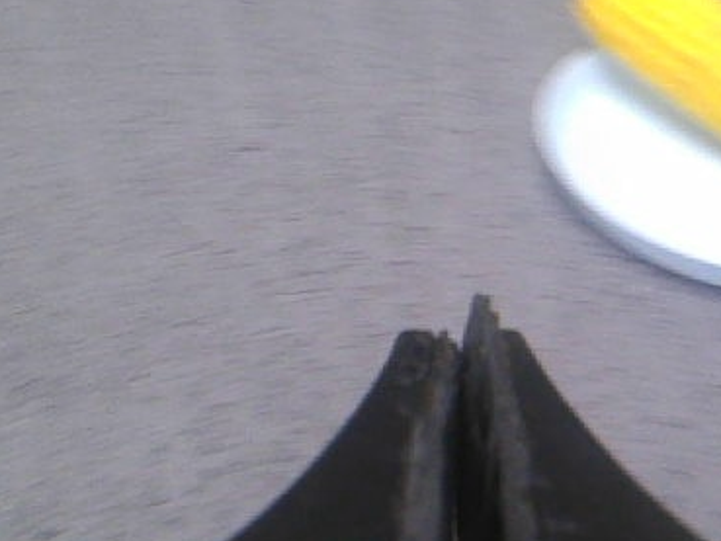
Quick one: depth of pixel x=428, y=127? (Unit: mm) 449 mm
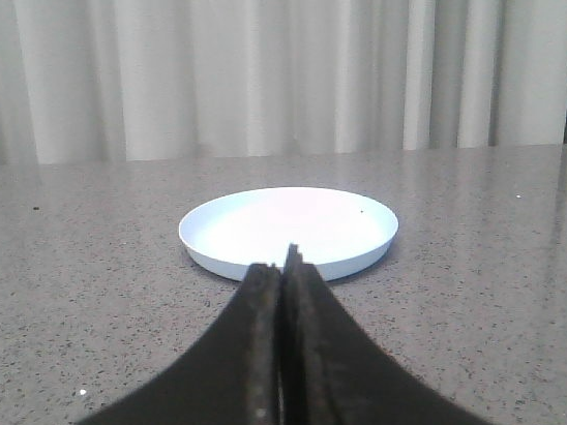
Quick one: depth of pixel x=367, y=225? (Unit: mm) 459 mm
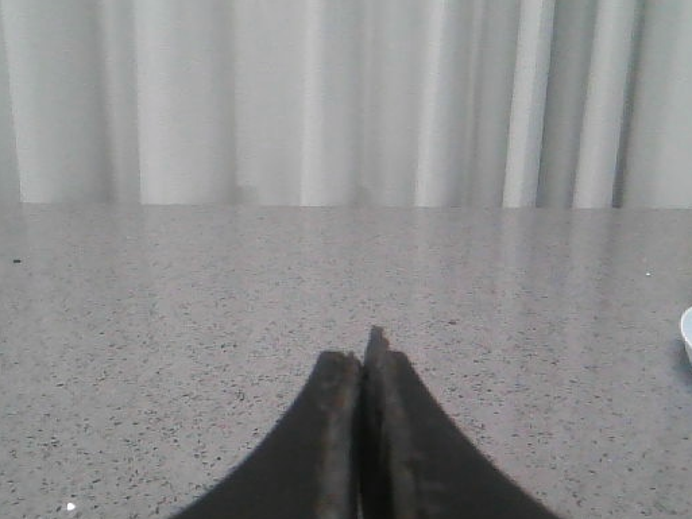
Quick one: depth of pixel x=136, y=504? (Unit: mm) 264 mm
